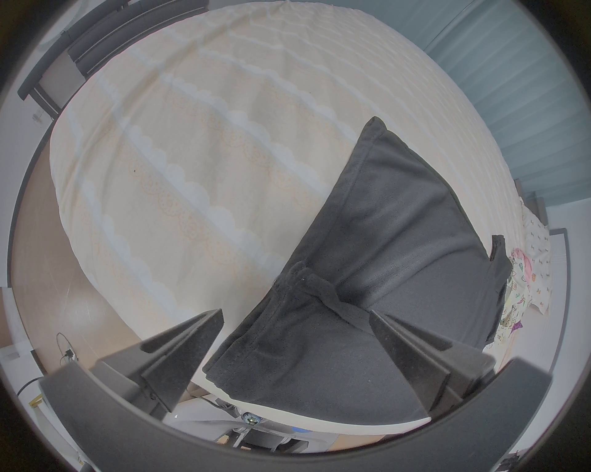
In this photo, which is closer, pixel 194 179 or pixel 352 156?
pixel 194 179

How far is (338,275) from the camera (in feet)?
0.420

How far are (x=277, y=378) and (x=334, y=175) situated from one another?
0.615ft

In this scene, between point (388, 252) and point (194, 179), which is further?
point (388, 252)

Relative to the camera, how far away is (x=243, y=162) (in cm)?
12.5

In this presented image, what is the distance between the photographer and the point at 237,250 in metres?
0.118

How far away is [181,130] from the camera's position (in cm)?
11.3

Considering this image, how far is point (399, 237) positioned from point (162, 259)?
215 mm

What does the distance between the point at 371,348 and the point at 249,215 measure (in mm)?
169

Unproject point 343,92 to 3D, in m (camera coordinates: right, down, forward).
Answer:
(0.064, -0.187, 0.159)

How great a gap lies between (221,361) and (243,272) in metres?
0.075

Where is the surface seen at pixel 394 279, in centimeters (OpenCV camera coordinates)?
(9.8, 4.2, 14.0)

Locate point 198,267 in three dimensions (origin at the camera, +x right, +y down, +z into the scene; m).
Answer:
(-0.073, 0.024, 0.110)

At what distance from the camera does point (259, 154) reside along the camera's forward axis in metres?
0.128

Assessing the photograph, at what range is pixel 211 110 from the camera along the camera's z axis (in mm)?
121

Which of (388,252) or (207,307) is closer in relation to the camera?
(207,307)

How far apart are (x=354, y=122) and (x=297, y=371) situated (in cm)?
26.1

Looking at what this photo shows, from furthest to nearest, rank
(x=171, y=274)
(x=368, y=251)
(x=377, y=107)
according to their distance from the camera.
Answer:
(x=377, y=107) > (x=368, y=251) > (x=171, y=274)

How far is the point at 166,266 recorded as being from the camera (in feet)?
0.338

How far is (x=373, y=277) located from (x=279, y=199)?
4.26 inches

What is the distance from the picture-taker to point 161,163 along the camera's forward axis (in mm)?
107

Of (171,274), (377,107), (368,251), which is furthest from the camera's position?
(377,107)

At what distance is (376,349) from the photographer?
0.130 meters
